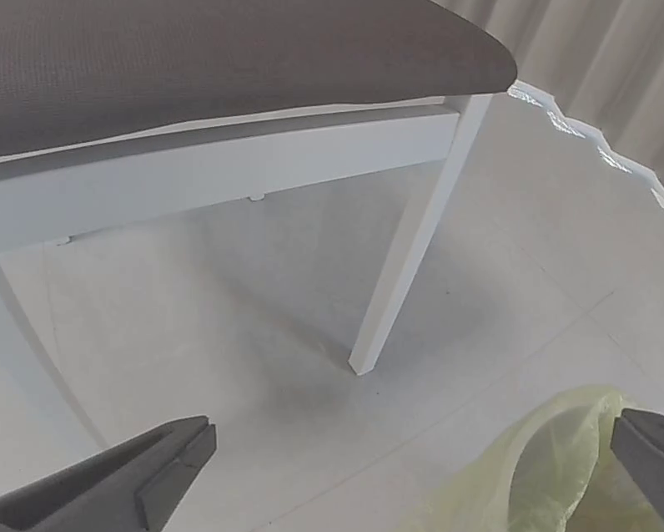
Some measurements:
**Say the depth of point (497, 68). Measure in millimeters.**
~270 mm

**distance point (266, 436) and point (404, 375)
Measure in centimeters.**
~20.8 cm

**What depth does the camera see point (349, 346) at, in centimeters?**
~62.7 cm

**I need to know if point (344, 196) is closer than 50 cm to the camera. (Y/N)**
N

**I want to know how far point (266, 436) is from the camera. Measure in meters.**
~0.524 m

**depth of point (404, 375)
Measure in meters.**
~0.608 m

